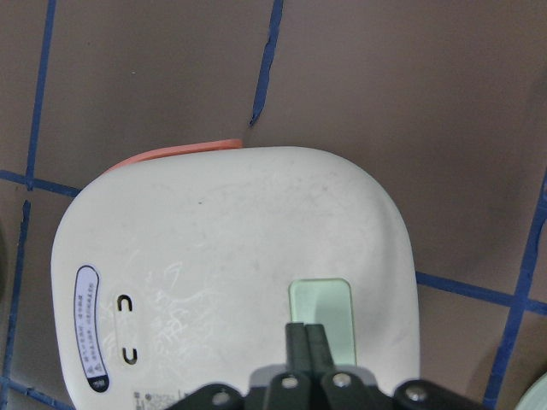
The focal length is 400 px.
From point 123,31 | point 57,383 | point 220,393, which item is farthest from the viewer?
point 57,383

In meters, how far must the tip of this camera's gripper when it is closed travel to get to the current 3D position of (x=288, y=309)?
0.017

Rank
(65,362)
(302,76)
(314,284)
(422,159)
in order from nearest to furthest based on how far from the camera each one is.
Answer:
(314,284) → (65,362) → (422,159) → (302,76)

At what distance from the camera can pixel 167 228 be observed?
0.601 ft

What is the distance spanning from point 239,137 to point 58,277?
8.27 inches

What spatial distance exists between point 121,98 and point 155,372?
29.8 cm

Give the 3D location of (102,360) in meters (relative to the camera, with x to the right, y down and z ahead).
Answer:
(-0.085, 0.077, 0.195)

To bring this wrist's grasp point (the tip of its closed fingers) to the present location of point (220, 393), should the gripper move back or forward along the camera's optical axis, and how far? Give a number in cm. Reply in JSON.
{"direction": "back", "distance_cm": 5.4}

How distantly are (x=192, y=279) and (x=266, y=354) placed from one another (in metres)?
0.046

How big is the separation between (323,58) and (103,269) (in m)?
0.254

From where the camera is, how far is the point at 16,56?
1.414 ft

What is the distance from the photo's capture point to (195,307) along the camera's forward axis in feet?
0.591

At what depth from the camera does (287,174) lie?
0.174 metres

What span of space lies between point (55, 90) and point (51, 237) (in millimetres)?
158

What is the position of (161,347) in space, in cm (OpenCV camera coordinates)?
(-5.3, 6.6, 18.6)

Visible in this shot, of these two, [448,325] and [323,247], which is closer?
[323,247]

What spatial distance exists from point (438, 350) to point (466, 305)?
0.045m

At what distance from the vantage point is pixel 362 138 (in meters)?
0.341

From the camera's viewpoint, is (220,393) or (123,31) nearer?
(220,393)

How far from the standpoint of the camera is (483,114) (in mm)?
315

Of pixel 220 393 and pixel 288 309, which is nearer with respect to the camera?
pixel 220 393

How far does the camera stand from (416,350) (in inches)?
6.93

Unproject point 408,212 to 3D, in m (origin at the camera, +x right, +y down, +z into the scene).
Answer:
(0.112, 0.006, 0.334)

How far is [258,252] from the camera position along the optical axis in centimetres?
17.3

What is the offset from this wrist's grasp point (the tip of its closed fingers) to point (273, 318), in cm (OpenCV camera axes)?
(-1.2, -0.9, 1.2)

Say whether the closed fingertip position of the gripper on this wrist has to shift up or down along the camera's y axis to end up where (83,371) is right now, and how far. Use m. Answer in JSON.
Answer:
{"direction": "down", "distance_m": 0.026}

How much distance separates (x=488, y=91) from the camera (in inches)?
12.33
